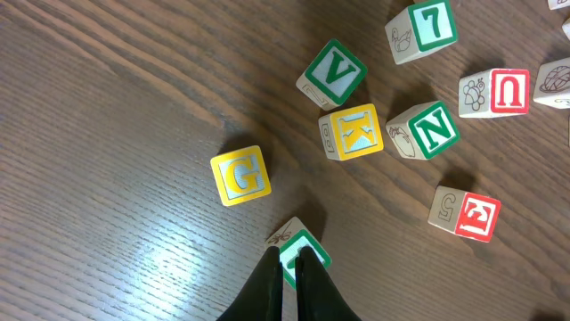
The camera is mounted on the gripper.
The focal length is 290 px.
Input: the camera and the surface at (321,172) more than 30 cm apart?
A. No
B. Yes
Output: A
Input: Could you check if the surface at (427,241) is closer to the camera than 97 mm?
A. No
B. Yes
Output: A
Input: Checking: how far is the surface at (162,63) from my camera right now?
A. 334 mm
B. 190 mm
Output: B
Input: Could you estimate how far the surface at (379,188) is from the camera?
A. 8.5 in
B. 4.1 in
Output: A
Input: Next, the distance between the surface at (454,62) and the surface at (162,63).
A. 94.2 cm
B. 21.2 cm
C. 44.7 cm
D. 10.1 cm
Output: B
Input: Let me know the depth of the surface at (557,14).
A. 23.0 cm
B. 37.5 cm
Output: A
